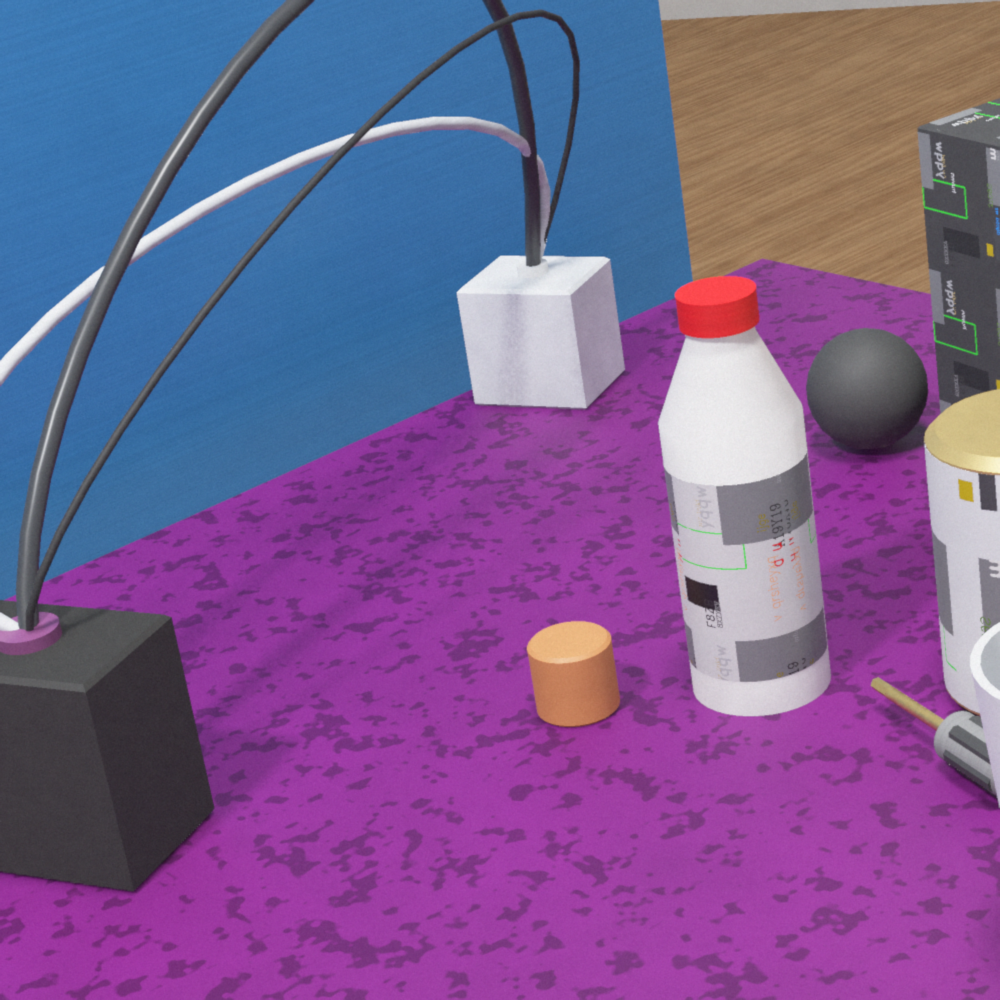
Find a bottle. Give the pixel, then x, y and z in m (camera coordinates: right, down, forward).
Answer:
(741, 511), at (0.090, 0.004, 0.926)

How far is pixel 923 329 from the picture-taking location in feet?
4.283

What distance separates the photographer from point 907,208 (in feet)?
11.218

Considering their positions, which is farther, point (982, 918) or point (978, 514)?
point (978, 514)

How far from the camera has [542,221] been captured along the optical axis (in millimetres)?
1262

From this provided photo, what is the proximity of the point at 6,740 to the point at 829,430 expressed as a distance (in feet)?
1.435

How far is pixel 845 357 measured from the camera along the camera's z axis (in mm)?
1148

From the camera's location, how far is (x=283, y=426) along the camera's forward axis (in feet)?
4.399

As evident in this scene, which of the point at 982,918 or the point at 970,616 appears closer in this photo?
the point at 982,918

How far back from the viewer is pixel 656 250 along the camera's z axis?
1.492 m

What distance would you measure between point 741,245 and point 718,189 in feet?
0.867

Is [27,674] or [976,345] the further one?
[976,345]

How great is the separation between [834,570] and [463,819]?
22.9cm

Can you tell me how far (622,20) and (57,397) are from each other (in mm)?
607

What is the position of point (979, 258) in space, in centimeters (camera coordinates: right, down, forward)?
(20.4, -10.3, 106.2)

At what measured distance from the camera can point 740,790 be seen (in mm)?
914

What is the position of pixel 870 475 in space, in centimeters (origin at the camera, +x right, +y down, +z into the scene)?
(17.1, -1.1, 114.9)

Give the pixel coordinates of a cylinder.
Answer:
[573, 674]

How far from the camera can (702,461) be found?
3.025 ft
